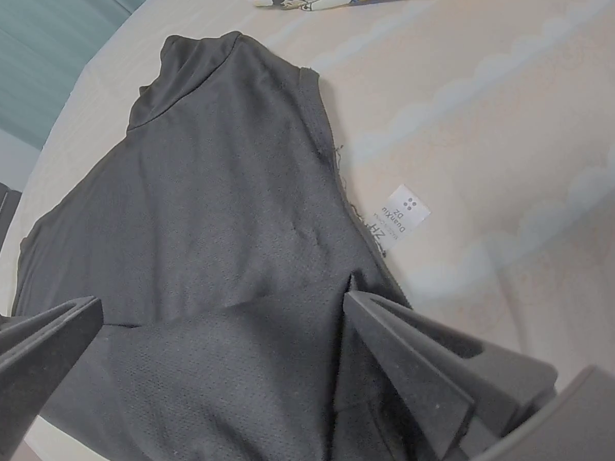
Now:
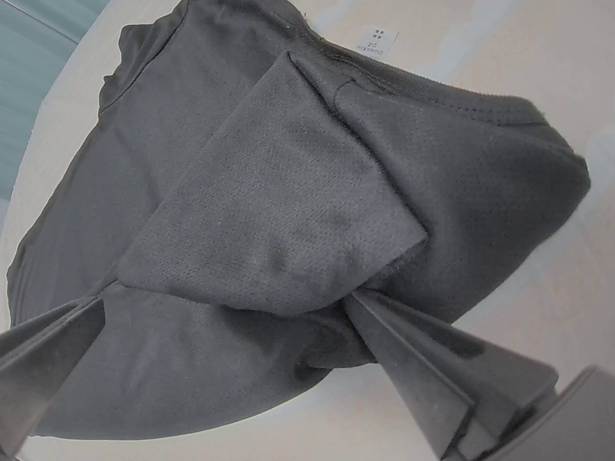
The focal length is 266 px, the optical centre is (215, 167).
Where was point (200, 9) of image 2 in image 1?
[244, 57]
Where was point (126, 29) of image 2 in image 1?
[170, 39]
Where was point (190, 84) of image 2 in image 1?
[214, 154]
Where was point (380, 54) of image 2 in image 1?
[403, 228]
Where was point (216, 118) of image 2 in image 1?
[226, 216]
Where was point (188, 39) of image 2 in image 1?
[224, 93]
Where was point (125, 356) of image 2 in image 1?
[106, 384]
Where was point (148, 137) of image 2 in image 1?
[164, 191]
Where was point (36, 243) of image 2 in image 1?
[51, 228]
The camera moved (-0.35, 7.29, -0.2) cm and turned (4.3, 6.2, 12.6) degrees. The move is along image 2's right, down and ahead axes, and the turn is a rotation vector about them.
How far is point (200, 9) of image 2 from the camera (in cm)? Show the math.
Same point in image 1: (244, 57)
Lens distortion: too large to triangulate
Depth by eye ≈ 23.6 cm
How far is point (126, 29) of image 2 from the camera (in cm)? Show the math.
Same point in image 1: (170, 39)
Lens distortion: too large to triangulate
Depth by eye ≈ 36.1 cm
